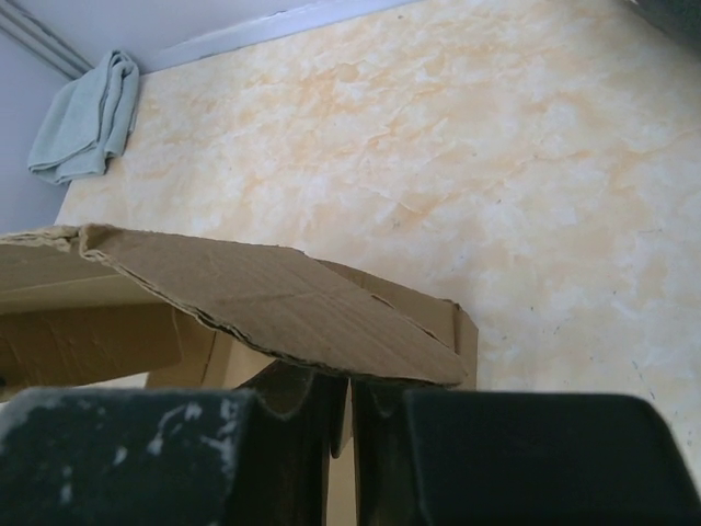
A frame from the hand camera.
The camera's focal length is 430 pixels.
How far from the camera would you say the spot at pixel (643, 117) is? That's 0.314m.
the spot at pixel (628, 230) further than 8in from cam yep
